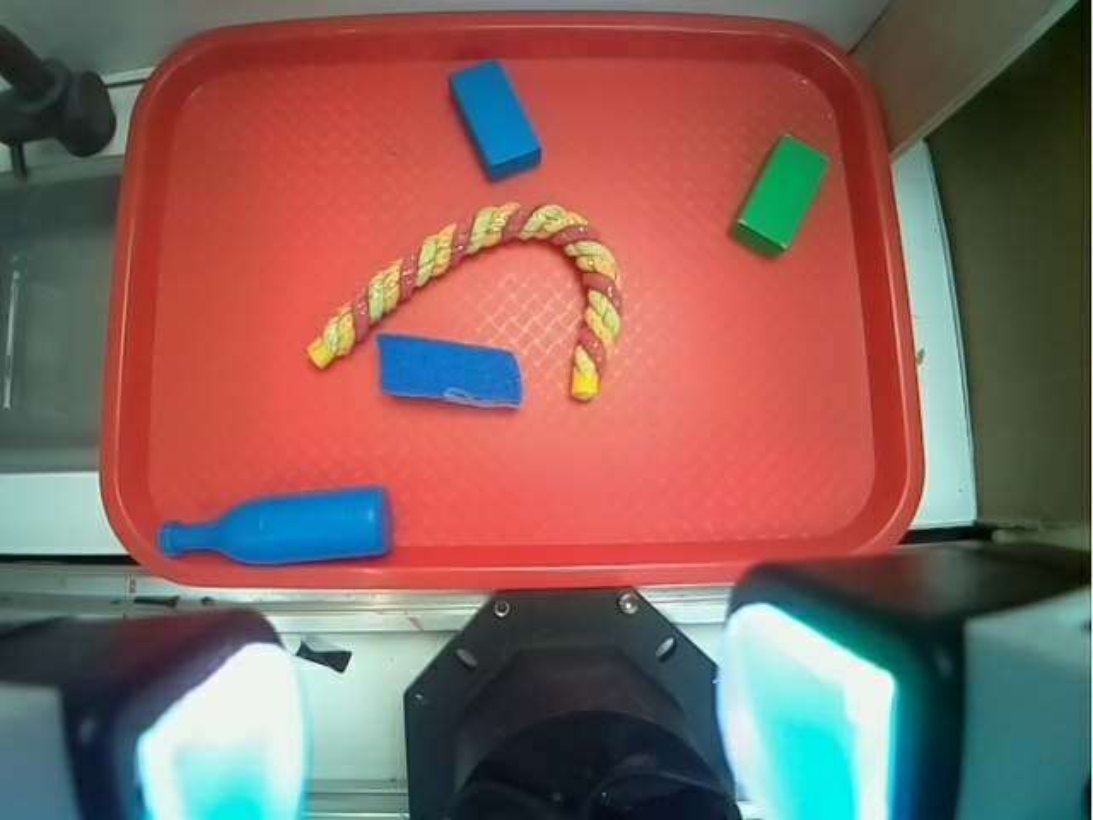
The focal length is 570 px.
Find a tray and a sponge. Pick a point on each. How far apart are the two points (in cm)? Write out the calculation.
Tray: at (820, 496), depth ~ 28.2 cm
Sponge: at (448, 369), depth ~ 26.5 cm
Offset across the image ~ 19.7 cm
Depth offset = 28.2 - 26.5 = 1.7 cm
Total distance = sqrt(offset across the image**2 + depth offset**2) = sqrt(19.7**2 + 1.7**2) = 19.8 cm
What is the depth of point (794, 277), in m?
0.291
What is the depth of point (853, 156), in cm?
29.3
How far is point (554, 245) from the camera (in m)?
0.290
